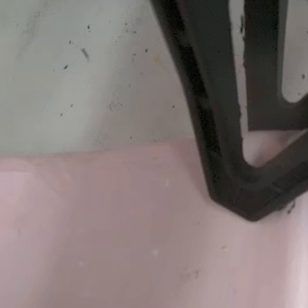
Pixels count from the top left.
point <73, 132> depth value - 0.263 m.
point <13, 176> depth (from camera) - 0.152 m.
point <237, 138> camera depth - 0.097 m.
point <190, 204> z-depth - 0.117 m.
